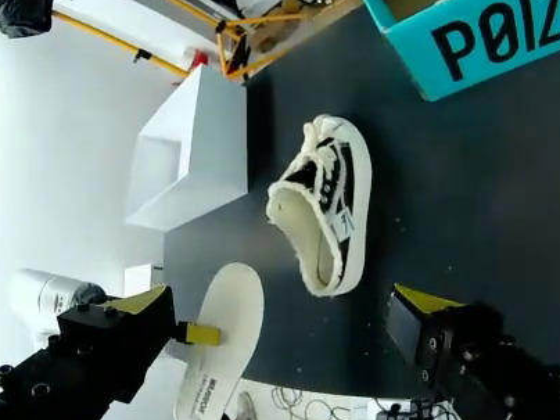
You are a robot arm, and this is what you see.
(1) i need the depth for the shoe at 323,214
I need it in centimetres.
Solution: Around 34 cm
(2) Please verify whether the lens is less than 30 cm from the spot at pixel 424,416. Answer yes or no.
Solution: No
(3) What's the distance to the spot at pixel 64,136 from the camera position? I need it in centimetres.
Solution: Around 137 cm
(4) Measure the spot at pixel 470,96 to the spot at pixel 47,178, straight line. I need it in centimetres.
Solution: Around 184 cm
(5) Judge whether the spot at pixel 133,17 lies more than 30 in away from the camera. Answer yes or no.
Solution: Yes
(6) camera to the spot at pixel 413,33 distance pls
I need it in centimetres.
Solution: Around 24 cm
